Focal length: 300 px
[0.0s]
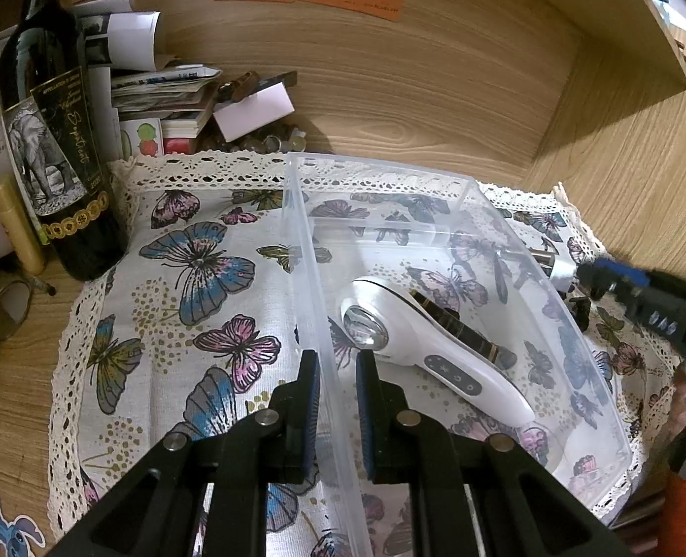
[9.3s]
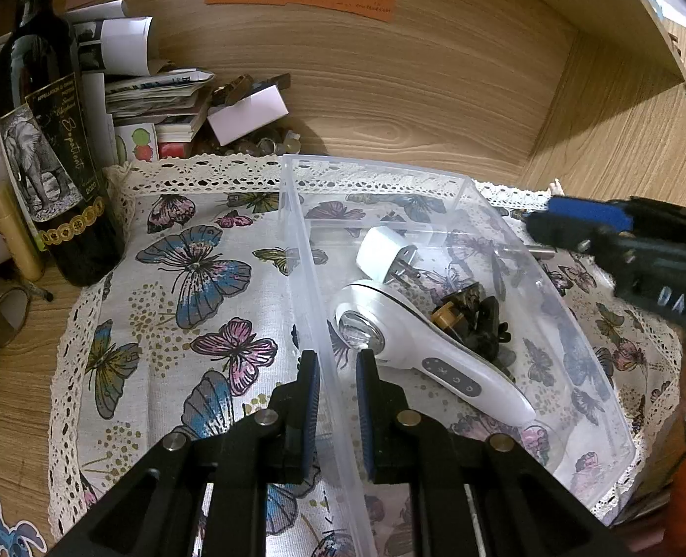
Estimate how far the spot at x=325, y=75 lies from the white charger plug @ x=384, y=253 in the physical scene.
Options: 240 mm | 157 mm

240 mm

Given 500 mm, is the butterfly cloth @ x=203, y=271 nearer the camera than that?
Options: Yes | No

Yes

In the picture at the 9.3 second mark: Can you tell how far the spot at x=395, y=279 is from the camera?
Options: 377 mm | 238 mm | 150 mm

238 mm

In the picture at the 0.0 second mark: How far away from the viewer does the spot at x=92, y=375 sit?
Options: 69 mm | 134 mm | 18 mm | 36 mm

134 mm

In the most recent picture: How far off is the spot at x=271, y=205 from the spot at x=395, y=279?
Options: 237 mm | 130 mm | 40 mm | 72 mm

130 mm

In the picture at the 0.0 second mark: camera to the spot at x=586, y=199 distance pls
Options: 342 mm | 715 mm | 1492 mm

342 mm

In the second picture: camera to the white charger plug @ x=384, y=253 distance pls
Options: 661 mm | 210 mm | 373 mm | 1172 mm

210 mm

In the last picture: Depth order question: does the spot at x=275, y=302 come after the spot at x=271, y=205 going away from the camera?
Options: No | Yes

No

